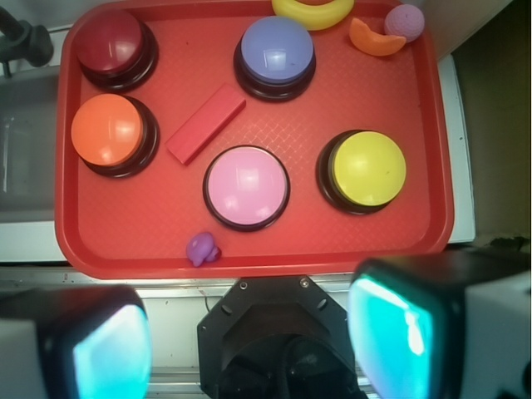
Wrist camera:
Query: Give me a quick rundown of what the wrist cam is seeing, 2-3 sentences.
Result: A red tray holds five round push buttons with coloured domes, plus a red block, a small purple piece and a few toy-like items near the top right. A grey sink with a dark faucet is on the left. Two blurry dark gripper fingers with glowing cyan patches are at the bottom.
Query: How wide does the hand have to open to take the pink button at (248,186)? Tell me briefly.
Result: Somewhere near 8.0 cm.
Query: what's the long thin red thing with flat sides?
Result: It's a red rectangular block.
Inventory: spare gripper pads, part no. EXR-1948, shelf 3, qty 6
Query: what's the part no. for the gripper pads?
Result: EXR-1948
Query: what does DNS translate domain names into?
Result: IP addresses
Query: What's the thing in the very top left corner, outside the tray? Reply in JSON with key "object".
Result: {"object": "dark faucet"}
